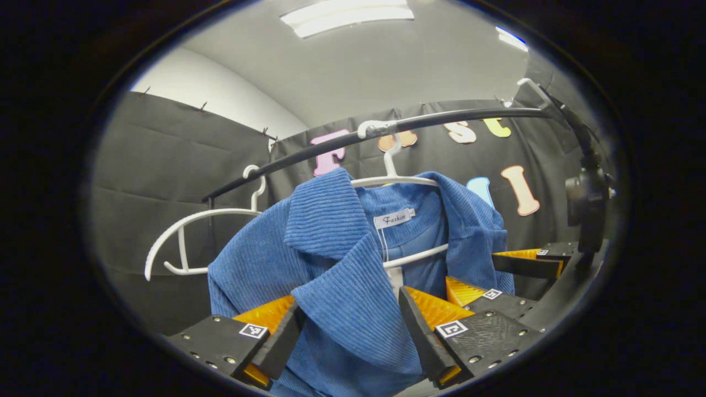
If you measured from the camera, how much farther would the spot at x=296, y=138 be than the black rail near x=441, y=117, in inches? Roughly is fine. Number only.
41
Estimate how far from the lens the blue corduroy jacket near x=331, y=237 is. Measure in inches. Roughly is fine. Number only.
5
What's the length of the vector from the black rail near x=441, y=117 to the blue corduroy jacket near x=331, y=237, in inches? Roughly is fine. Number only.
9
Straight-line distance, the spot at x=296, y=138 to the spot at x=311, y=307, in inches? Roughly is fine. Number only.
54
